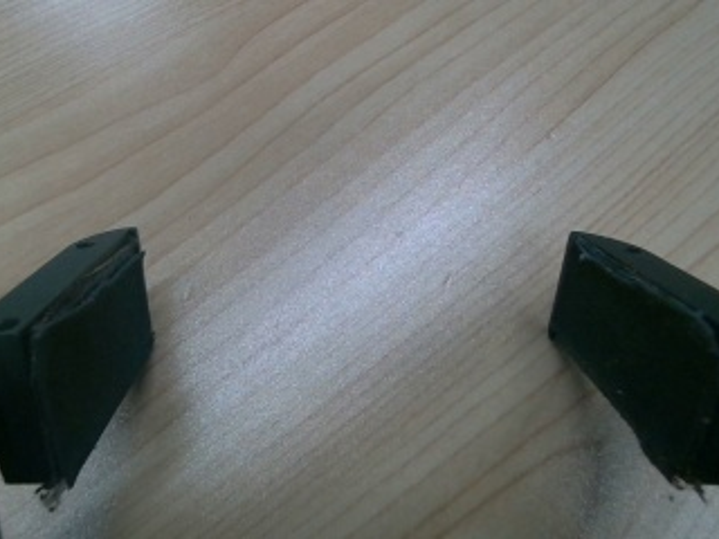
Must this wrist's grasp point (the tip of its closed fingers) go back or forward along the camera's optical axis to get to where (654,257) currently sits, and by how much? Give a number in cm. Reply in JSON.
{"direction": "back", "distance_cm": 2.3}

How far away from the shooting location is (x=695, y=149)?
0.436 ft

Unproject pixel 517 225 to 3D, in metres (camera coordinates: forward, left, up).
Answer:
(0.118, -0.037, 0.010)

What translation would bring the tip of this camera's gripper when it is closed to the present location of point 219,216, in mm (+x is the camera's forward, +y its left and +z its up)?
(4, 28, 8)

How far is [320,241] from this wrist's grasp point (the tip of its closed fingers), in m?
0.006

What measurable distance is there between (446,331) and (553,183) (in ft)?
0.16

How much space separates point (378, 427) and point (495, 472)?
24mm

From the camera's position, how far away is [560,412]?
10.2 centimetres

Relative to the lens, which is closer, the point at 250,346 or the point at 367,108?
the point at 250,346

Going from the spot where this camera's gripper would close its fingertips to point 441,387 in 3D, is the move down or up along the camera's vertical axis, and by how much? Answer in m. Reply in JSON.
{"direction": "down", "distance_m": 0.029}

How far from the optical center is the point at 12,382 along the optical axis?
0.190 ft

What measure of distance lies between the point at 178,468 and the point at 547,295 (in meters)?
0.09

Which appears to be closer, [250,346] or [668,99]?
[250,346]

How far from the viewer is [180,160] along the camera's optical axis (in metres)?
0.12

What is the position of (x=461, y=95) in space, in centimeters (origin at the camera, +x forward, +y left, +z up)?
(13.3, -2.7, 4.6)

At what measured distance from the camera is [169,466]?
9.0 centimetres

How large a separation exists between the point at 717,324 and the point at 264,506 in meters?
0.08

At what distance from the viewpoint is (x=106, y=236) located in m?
0.08

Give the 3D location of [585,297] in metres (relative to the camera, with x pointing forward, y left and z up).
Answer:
(0.088, -0.039, -0.005)

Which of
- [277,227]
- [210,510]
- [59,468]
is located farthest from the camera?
[277,227]

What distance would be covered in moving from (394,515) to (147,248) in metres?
0.08

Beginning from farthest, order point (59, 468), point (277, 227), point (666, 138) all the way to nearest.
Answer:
point (666, 138)
point (277, 227)
point (59, 468)

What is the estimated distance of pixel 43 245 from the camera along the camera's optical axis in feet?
0.34

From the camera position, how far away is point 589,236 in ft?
0.30

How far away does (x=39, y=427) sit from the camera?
0.198ft

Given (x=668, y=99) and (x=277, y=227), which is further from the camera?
(x=668, y=99)
